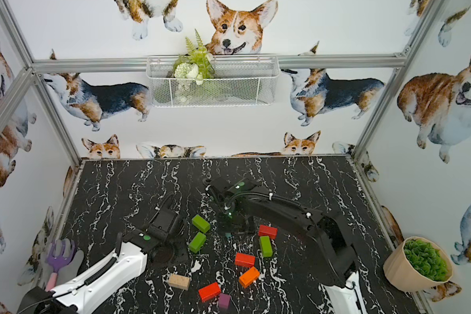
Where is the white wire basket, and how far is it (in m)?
(247, 82), 0.867 m
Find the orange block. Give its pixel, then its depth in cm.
(250, 277), 88.7 cm
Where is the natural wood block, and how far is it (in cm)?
(180, 282), 87.8 cm
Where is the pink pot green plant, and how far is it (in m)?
(403, 264), 0.814 m
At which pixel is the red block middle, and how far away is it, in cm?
(243, 260), 92.6 cm
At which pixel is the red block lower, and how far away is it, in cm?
(207, 293), 86.2 cm
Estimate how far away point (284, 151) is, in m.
1.275
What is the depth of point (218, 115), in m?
1.135
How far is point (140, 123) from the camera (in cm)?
116.3
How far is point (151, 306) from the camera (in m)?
0.860
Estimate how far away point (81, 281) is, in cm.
48.2
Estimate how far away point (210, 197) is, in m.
0.801
